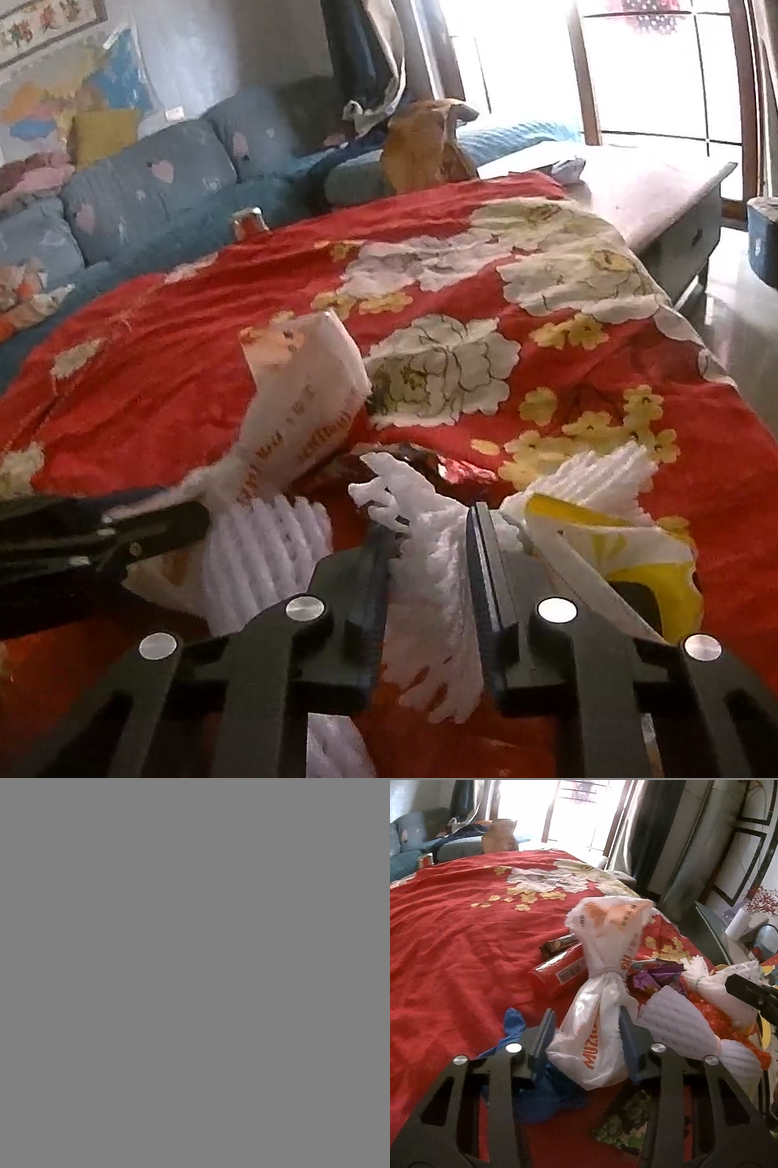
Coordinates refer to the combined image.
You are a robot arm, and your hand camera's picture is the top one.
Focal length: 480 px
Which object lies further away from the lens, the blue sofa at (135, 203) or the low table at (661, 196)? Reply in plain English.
Out of the blue sofa at (135, 203) and the low table at (661, 196), the one further from the camera is the blue sofa.
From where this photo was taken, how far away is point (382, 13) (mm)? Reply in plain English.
The z-distance from the camera to point (382, 13) is 1984 millimeters.
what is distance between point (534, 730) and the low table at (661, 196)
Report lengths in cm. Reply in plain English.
The vector from point (534, 730) to the low table at (661, 196) has a length of 110.6 centimeters.
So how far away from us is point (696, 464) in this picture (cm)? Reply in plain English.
Relative to the camera, point (696, 464) sits at a depth of 18.1 centimeters.
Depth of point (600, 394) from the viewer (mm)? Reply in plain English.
The depth of point (600, 394) is 231 millimeters.
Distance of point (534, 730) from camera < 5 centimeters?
no
